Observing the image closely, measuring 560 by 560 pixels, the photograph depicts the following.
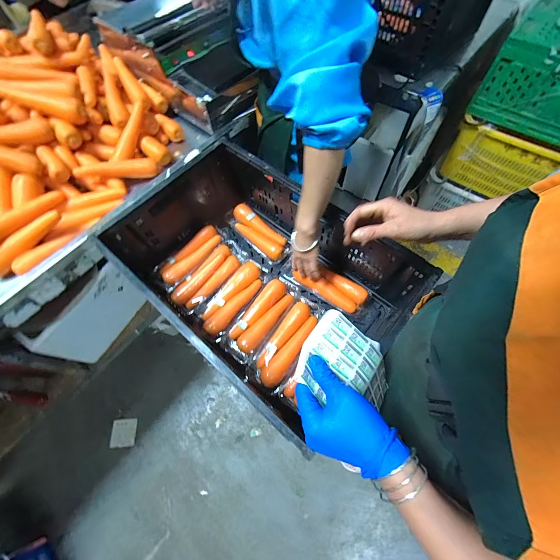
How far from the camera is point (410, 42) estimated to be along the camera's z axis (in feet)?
2.354

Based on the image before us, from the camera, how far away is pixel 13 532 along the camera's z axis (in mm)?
1000

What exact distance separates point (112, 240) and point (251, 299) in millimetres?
350

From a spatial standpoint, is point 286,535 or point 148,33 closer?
point 148,33

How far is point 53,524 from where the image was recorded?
0.944 m

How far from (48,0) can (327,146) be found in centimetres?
141.5

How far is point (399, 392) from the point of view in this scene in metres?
0.341

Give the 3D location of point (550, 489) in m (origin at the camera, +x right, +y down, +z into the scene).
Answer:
(0.139, 0.108, 0.135)

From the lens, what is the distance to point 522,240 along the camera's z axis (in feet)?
0.622

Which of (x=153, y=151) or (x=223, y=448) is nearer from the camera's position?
(x=153, y=151)

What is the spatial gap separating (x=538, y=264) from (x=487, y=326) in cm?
5.0

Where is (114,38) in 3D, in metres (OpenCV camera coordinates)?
(-0.497, -0.724, 0.785)

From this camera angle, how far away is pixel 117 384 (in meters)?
1.175

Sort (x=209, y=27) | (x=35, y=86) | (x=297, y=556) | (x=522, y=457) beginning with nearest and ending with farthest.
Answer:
(x=522, y=457)
(x=35, y=86)
(x=209, y=27)
(x=297, y=556)

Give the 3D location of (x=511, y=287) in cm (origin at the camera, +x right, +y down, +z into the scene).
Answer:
(16.1, 0.5, 18.2)

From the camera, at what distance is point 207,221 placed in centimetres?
78.9

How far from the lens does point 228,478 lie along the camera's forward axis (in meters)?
1.017

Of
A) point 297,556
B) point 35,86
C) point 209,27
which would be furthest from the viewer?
point 297,556

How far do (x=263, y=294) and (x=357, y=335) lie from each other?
14.63 inches

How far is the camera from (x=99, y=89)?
0.721m

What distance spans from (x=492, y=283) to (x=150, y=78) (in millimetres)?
923

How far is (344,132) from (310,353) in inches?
13.11

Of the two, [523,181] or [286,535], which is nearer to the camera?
[286,535]
